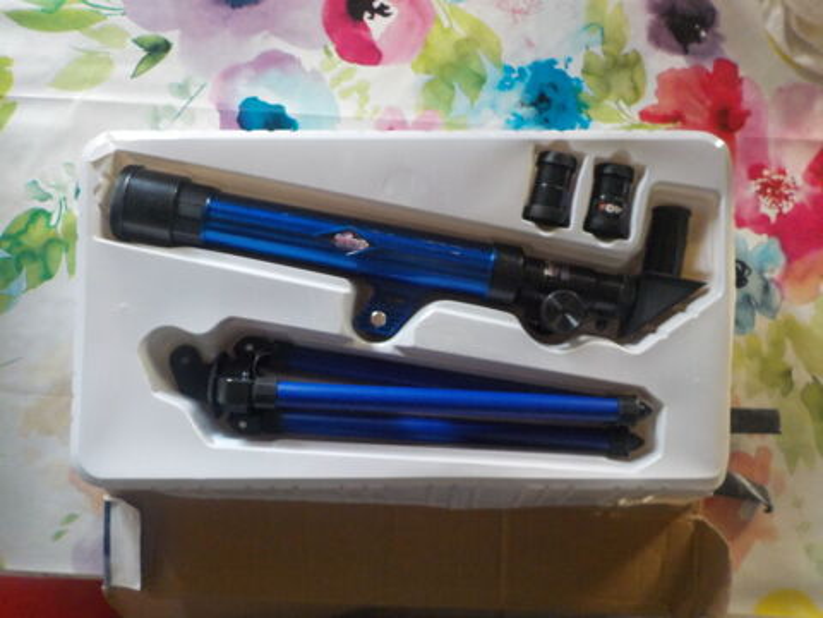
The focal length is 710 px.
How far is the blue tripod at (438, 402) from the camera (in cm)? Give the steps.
Edges: (174, 381), (648, 409)
Physical size: about 33.2 cm
Size in pixels = sqrt((648 - 174)^2 + (409 - 381)^2) = 475 px
Depth = focal length * physical size / size in pixels = 710 * 33.2 / 475 = 49.6 cm
